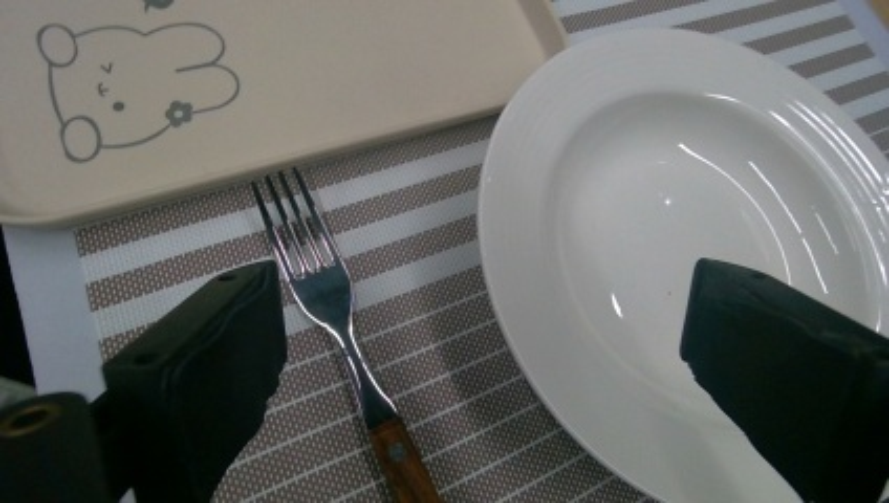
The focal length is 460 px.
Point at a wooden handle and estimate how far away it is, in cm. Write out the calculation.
Position in the image: (405, 480)
Edges: (383, 473), (420, 457)
Apparent size = sqrt((420 - 383)**2 + (473 - 457)**2) = 40 px
Real size ~ 1.4 cm
Distance = focal length * real size / apparent size = 460 * 1.4 / 40 = 16.1 cm
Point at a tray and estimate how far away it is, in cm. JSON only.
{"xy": [177, 97], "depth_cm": 19.7}
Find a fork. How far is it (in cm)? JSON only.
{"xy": [300, 239], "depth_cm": 18.9}
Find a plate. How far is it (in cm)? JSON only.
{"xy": [674, 154], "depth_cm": 22.6}
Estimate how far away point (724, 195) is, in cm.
22.6
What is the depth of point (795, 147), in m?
0.217
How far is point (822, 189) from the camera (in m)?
0.213
